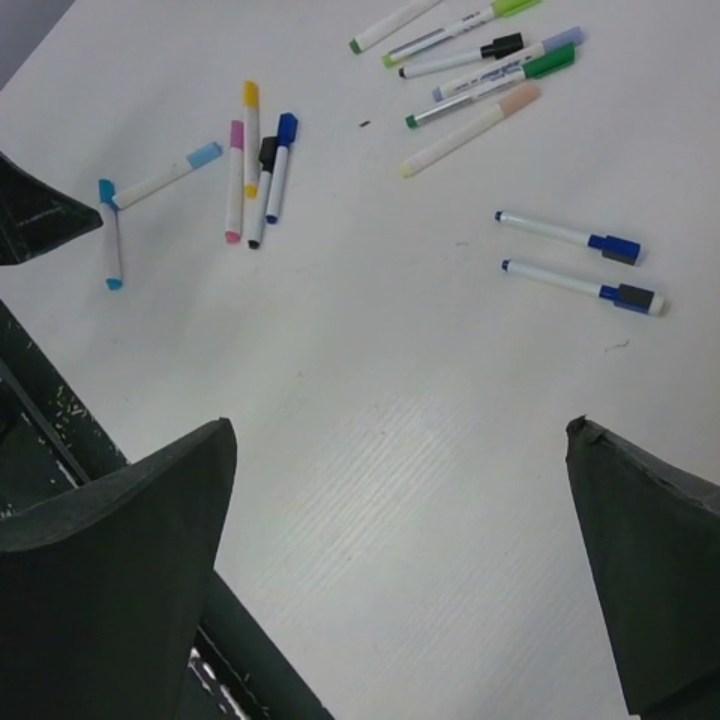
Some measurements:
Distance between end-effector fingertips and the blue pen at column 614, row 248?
11.6 in.
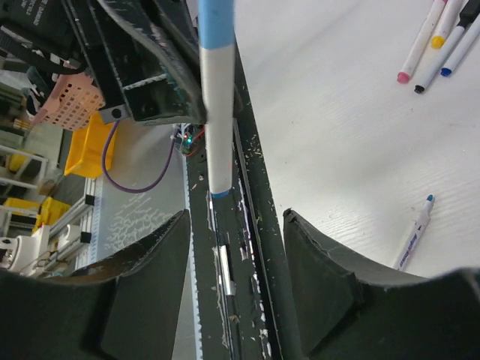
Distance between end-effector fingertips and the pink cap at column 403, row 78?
10.8 in.
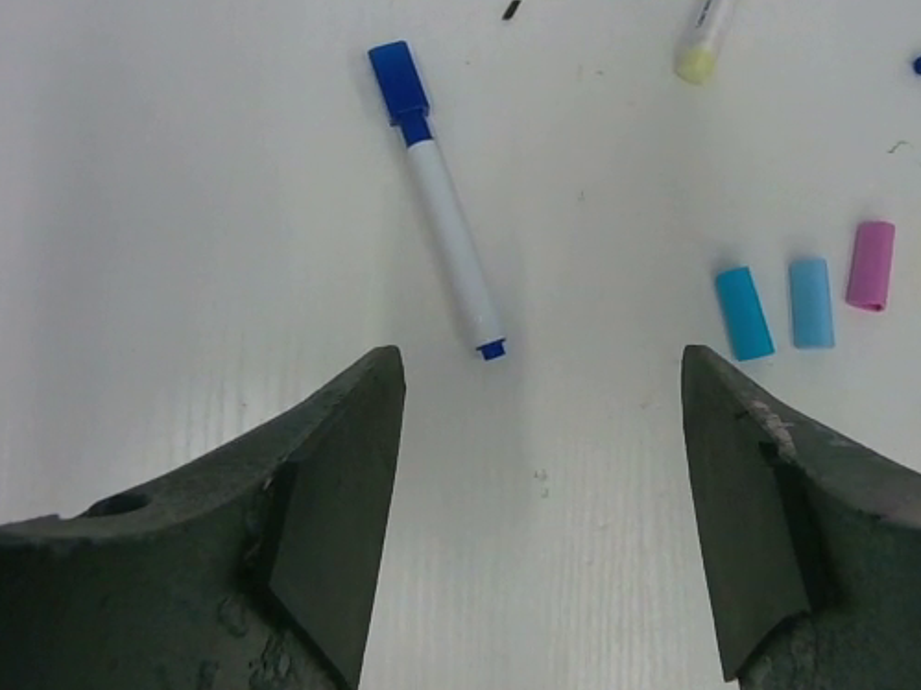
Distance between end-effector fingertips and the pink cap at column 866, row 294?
5.8 in.
